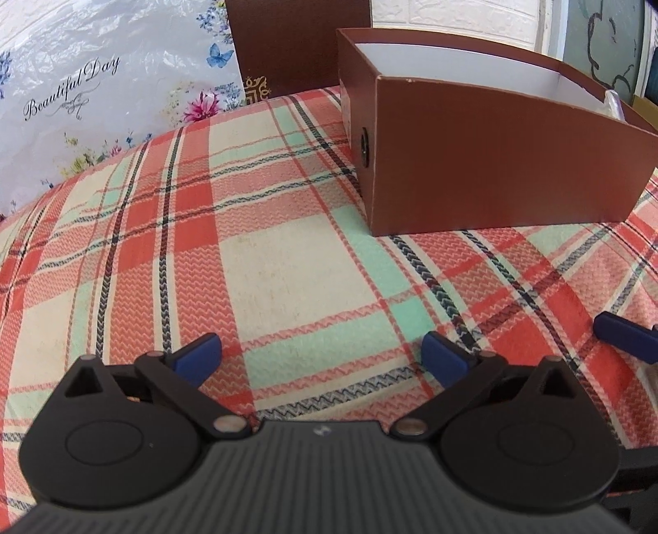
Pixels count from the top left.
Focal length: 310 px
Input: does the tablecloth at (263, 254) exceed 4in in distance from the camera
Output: yep
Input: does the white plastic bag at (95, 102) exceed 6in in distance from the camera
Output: yep
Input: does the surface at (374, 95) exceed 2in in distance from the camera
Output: yep
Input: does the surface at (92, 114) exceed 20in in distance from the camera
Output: nope
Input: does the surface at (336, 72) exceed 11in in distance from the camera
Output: yep
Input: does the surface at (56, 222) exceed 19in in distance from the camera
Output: nope
